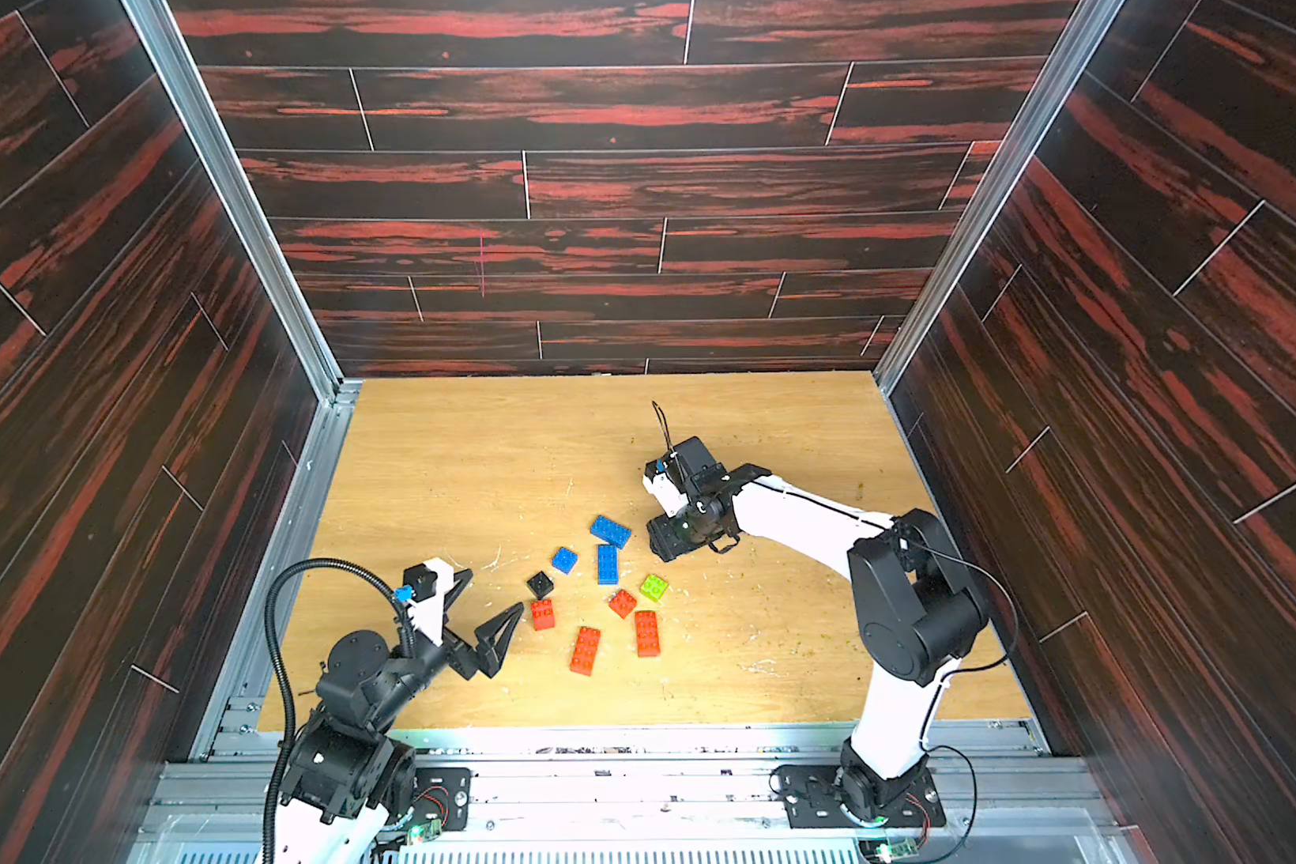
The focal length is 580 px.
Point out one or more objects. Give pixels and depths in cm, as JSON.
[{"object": "green square brick", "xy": [653, 586], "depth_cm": 92.4}, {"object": "black square brick", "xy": [540, 583], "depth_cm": 92.4}, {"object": "red tall square brick", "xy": [544, 612], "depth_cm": 87.9}, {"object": "red long brick", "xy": [582, 661], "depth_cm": 85.0}, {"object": "aluminium front base rails", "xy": [541, 794], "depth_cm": 76.2}]
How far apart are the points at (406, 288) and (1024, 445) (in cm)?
104.2
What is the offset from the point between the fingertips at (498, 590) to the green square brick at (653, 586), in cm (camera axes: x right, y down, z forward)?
22.1, 4.2, 18.3
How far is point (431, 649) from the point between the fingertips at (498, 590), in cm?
11.5
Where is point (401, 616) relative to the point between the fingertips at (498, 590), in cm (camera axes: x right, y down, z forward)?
-9.1, 0.1, -10.9
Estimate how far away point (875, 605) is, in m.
0.51
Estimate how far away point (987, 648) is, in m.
0.88
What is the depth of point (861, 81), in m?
0.80
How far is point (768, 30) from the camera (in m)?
0.74
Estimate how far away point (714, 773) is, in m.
0.78
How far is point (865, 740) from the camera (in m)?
0.64
